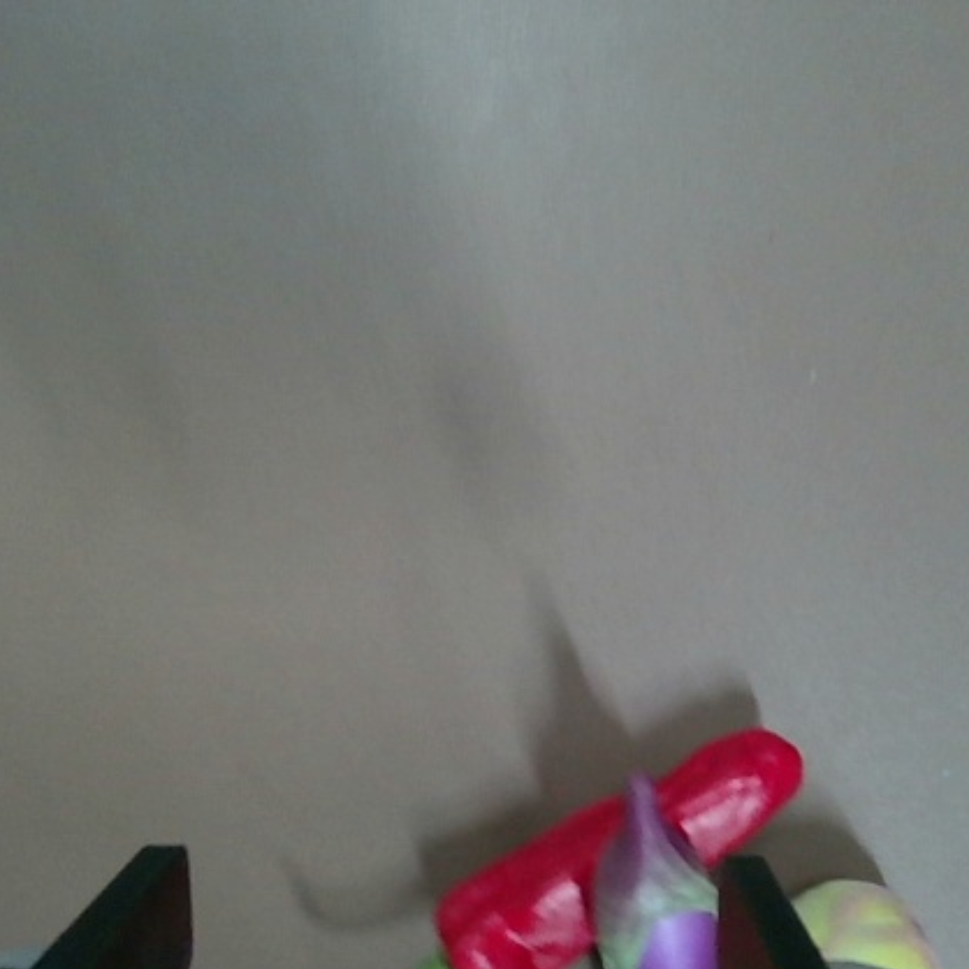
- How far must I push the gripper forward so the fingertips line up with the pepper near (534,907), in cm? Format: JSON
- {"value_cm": 11.4}
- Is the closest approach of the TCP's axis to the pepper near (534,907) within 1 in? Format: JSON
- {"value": false}
